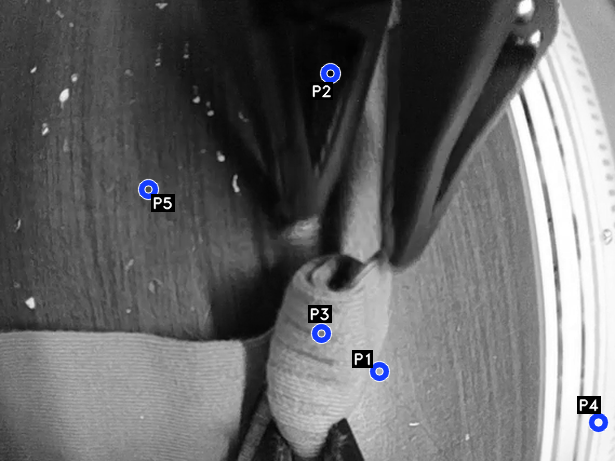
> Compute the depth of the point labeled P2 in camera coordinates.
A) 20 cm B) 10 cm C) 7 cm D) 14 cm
B
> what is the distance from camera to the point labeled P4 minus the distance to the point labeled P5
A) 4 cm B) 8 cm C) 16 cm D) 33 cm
B
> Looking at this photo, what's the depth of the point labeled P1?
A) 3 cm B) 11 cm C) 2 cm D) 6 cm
B
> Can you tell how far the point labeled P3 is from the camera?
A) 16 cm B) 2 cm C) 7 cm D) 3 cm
C
